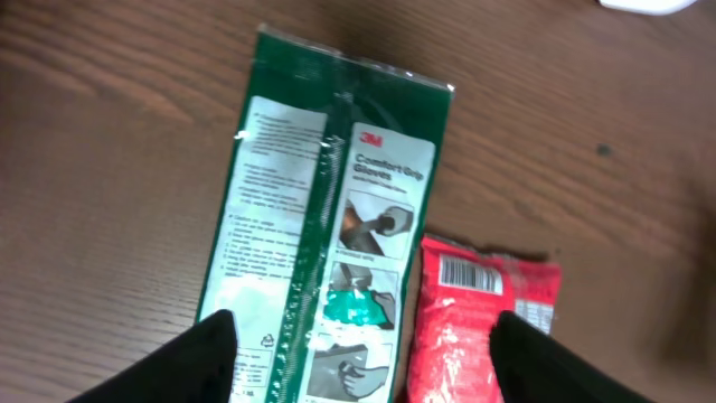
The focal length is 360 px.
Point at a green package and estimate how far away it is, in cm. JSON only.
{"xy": [339, 136], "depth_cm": 24.3}
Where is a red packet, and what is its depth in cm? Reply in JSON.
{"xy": [478, 284], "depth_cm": 24.1}
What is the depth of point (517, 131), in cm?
29.0
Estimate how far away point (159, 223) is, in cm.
22.9
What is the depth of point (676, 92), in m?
0.328
